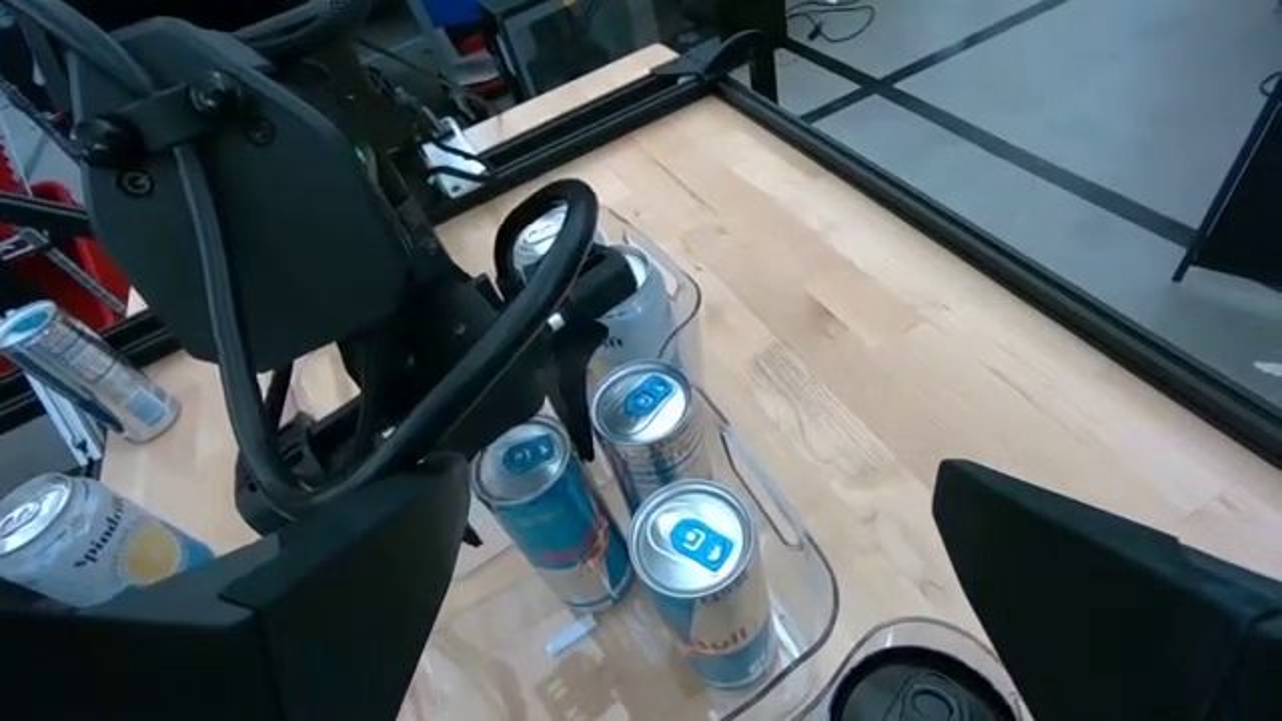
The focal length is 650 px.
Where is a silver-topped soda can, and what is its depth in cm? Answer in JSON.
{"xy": [535, 493], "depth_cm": 29.5}
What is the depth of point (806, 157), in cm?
64.9
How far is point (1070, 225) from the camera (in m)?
1.649
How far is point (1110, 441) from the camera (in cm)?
39.0
